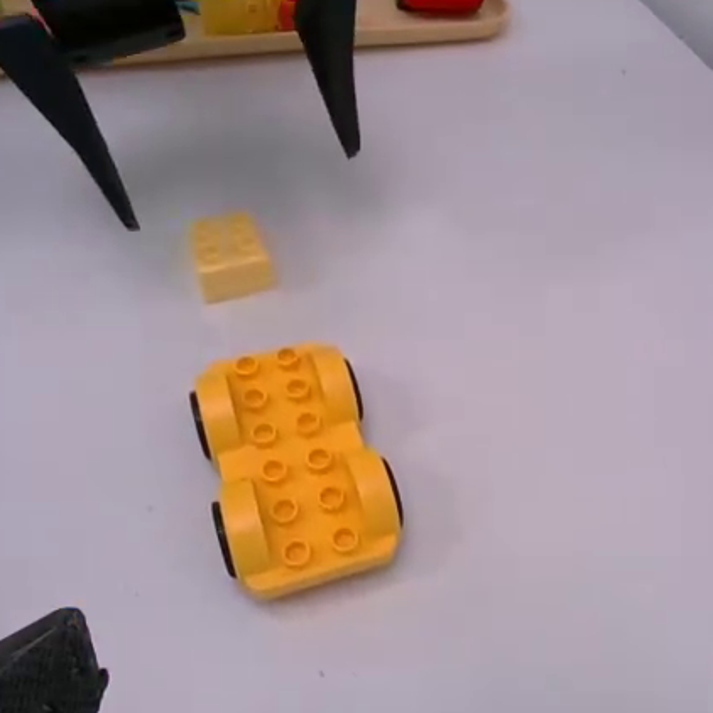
Please estimate the fingertips' distance from the wooden tray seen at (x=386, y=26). (in millimetres)

447 mm

